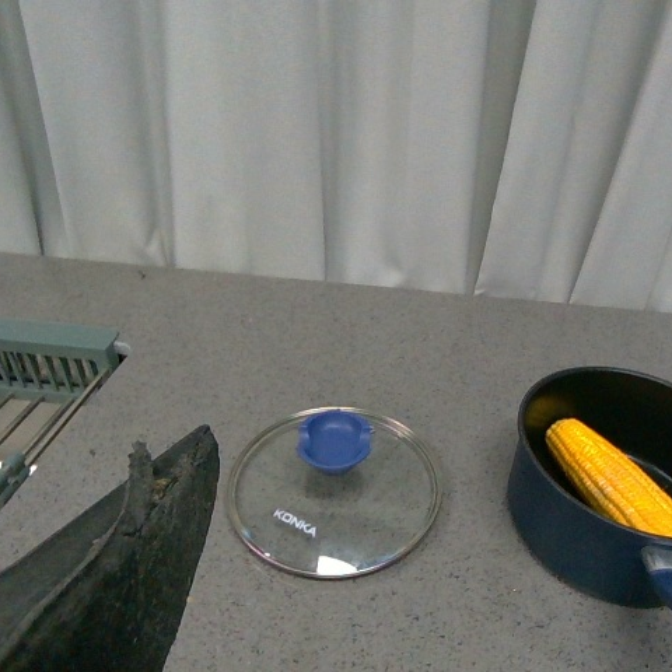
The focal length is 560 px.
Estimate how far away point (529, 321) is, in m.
0.69
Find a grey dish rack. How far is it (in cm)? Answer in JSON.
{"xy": [11, 387], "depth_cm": 63.2}
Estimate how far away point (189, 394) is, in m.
0.54
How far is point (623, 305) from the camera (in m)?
0.73
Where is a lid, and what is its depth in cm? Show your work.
Location: (333, 490)
Edges: (227, 493), (441, 493)
Span in the image = 441 - 227 = 214 px
Actual span ≈ 16.8 cm
Distance = focal length × actual span / span in the image = 560 × 16.8 / 214 = 44.0 cm
